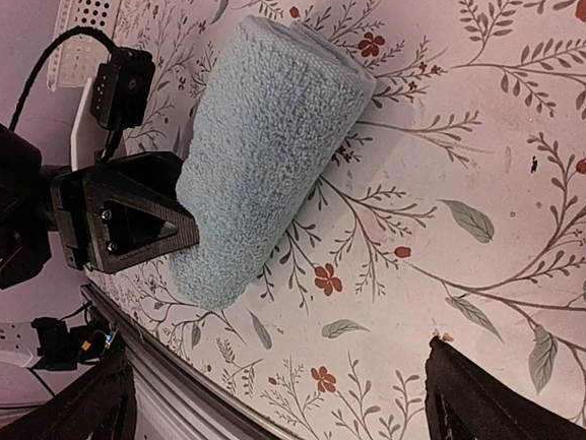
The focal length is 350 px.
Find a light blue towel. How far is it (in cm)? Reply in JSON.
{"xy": [284, 99], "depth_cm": 13.1}
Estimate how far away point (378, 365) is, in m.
0.156
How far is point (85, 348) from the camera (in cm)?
47.8
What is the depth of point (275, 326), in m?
0.212
